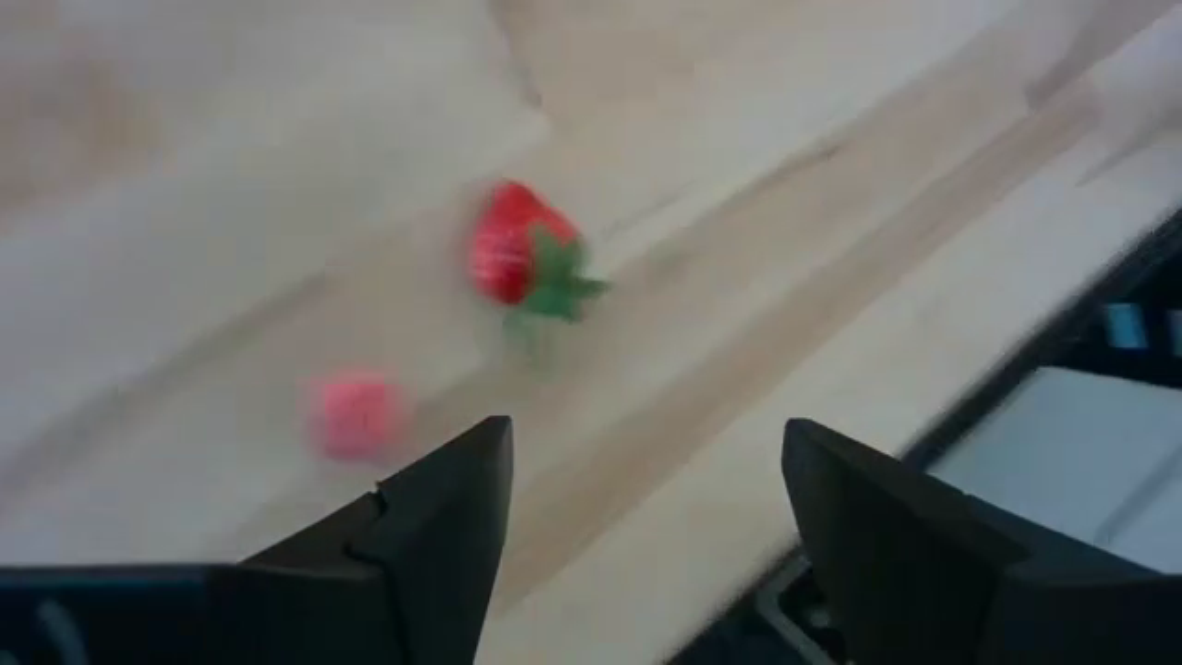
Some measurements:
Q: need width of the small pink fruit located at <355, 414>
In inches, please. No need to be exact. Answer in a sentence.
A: Side to side, the width of the small pink fruit located at <355, 414> is about 1 inch.
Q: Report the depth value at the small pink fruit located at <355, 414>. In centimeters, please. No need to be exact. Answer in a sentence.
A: The small pink fruit located at <355, 414> sits 18 centimeters from the camera.
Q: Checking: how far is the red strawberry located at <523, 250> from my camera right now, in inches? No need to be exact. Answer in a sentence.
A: The distance between the lens and the red strawberry located at <523, 250> is 8 inches.
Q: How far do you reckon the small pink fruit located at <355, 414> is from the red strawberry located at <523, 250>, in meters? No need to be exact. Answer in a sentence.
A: distance from the small pink fruit located at <355, 414> to the red strawberry located at <523, 250> is roughly 0.07 meters
